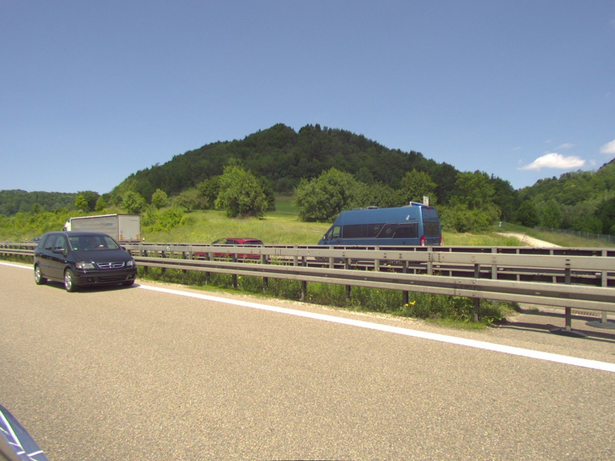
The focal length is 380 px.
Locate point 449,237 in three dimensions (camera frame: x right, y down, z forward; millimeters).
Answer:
(5640, 269, 15166)

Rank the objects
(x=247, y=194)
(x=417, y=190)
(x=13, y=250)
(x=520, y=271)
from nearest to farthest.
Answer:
1. (x=520, y=271)
2. (x=13, y=250)
3. (x=417, y=190)
4. (x=247, y=194)

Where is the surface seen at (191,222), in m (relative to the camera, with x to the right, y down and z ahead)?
(-18.02, -1.26, 59.86)

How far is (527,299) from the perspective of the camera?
18.6 feet

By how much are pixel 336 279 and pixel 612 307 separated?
454 cm

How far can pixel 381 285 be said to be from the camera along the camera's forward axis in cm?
729

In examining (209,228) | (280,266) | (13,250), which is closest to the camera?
(280,266)

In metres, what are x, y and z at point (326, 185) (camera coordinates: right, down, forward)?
(3.51, -8.18, 71.18)

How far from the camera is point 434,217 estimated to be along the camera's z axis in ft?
51.3

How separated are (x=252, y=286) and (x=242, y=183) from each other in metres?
69.5

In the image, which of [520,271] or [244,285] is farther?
[244,285]

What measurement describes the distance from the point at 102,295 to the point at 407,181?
6423 cm

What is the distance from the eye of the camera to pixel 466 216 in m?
14.8

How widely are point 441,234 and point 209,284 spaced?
9.21 m

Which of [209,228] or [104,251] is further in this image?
[209,228]

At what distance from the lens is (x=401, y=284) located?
700 cm

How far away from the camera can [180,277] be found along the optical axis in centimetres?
1279

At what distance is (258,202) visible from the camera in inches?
3065

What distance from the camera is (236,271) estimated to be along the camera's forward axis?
10.2 m

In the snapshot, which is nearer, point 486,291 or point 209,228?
point 486,291

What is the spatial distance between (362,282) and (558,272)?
3534 mm

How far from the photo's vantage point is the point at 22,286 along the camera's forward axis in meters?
12.0

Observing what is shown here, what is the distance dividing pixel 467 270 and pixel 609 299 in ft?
9.26
